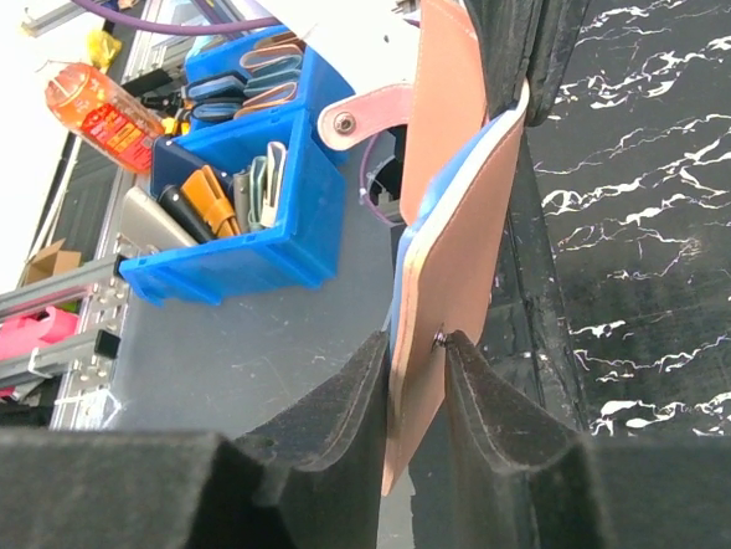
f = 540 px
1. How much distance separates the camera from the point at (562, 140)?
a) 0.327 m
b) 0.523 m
b) 0.523 m
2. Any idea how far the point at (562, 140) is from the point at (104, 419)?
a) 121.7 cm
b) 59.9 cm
b) 59.9 cm
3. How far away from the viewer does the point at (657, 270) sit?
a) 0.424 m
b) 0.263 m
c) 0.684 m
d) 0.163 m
a) 0.424 m
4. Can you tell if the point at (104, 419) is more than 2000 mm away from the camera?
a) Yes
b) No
b) No
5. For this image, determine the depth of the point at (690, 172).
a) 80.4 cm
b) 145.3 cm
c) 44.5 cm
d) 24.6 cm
c) 44.5 cm
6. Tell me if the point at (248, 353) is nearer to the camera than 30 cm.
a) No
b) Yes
a) No
